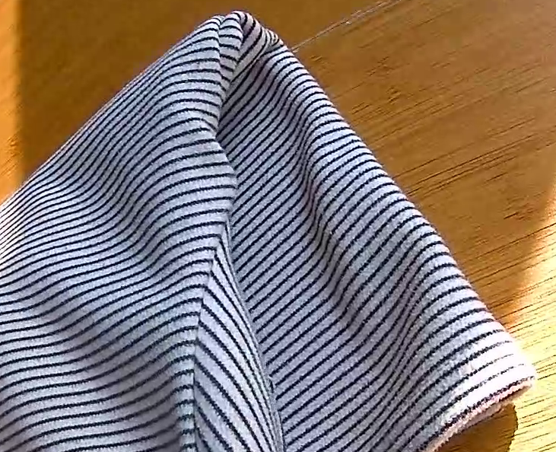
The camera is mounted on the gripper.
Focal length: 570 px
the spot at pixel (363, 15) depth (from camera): 21.9 centimeters
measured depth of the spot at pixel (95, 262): 19.2 centimeters
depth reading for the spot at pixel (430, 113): 19.1 centimeters
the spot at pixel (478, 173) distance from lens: 17.6 centimeters
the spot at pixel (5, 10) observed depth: 39.8 centimeters
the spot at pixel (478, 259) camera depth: 16.7 centimeters
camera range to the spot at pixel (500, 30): 18.7 centimeters
